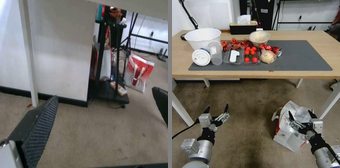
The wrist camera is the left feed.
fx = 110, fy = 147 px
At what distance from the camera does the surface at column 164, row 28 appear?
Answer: 2.515 m.
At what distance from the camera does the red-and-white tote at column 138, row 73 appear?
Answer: 1.259 m.
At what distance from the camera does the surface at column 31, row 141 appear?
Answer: 0.079 m.
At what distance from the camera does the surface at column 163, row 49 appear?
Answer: 2.680 m.
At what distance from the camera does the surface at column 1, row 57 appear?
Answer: 0.918 m.
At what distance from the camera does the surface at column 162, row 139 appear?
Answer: 0.843 m.
